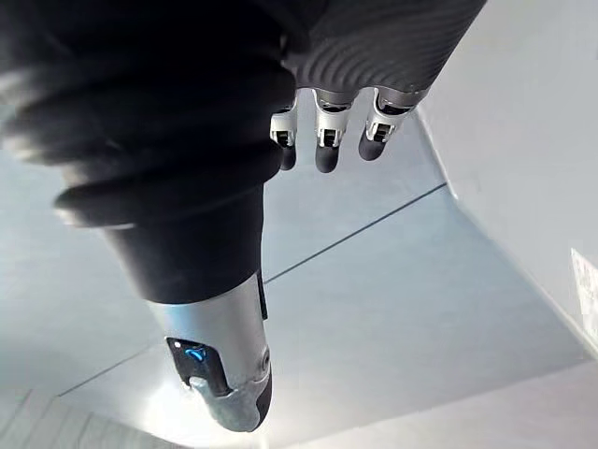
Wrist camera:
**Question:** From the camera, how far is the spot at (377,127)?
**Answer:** 15.2 centimetres

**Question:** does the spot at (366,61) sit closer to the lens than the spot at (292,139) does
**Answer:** yes

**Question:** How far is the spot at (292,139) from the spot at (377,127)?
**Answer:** 4.8 centimetres

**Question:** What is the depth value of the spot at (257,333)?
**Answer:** 6.4 centimetres

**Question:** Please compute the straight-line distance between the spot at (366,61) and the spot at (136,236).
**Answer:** 7.2 centimetres

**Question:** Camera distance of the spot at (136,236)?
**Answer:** 4.9 centimetres

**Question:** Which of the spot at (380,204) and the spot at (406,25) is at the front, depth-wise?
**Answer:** the spot at (406,25)

